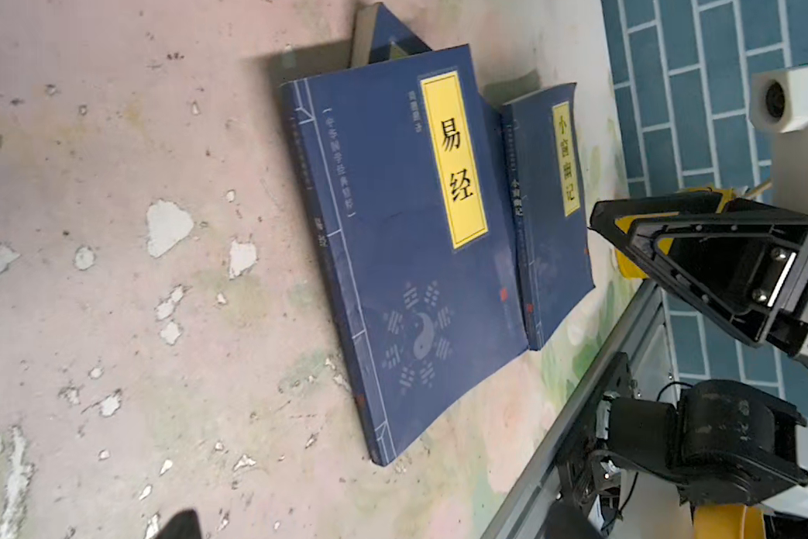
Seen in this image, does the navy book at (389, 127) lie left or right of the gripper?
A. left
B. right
B

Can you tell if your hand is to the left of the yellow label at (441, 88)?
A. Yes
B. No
A

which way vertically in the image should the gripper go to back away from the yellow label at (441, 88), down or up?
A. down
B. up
A

